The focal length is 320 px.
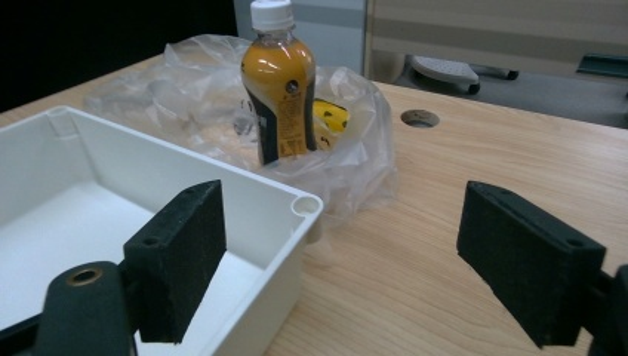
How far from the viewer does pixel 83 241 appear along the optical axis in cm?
27.6

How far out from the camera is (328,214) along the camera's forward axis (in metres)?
0.26

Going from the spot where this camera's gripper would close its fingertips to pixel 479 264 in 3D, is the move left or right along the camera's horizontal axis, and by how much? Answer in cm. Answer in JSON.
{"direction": "right", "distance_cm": 3.8}

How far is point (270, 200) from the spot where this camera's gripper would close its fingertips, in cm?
10.5

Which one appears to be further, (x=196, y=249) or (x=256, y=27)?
(x=256, y=27)

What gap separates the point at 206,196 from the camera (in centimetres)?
8.6

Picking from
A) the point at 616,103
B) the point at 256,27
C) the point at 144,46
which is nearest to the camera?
the point at 256,27

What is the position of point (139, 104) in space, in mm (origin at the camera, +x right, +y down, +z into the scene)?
(-145, -61, 269)

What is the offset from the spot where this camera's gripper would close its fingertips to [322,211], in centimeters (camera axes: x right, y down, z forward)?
(-0.4, 1.3, 7.4)

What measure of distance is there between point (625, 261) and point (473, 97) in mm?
1701

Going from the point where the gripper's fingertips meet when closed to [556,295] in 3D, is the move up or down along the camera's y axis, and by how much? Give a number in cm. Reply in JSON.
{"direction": "down", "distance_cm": 1.8}

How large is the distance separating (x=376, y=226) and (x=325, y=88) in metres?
0.15

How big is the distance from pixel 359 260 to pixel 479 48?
1309 mm

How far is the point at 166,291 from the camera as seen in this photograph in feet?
0.22

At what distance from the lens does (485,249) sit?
0.09 meters

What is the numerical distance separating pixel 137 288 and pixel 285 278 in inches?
4.96

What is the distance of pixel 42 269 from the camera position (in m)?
0.25

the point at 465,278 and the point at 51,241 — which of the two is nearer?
the point at 465,278

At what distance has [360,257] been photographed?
0.845 ft

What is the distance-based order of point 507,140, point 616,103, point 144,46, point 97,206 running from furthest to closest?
point 616,103
point 144,46
point 507,140
point 97,206

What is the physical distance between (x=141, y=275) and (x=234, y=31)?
1563 millimetres

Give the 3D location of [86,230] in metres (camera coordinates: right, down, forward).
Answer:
(-0.202, 0.047, 0.285)

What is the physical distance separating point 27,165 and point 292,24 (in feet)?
0.90

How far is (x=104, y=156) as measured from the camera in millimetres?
302

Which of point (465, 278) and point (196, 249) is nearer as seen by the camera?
point (196, 249)

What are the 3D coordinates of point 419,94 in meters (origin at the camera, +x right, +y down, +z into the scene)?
(0.160, -0.125, 0.483)

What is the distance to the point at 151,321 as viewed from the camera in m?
0.07
